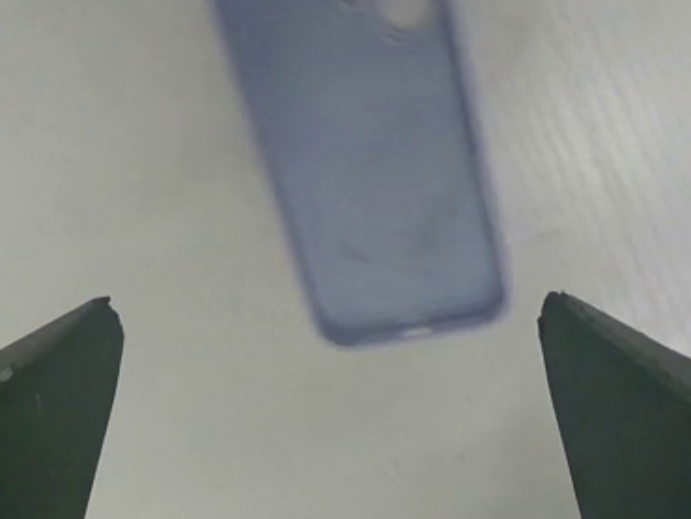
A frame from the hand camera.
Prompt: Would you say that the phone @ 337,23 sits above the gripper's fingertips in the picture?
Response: Yes.

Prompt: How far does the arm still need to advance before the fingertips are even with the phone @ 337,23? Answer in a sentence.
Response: The approach-axis offset between the TCP and the phone @ 337,23 is 11 cm.

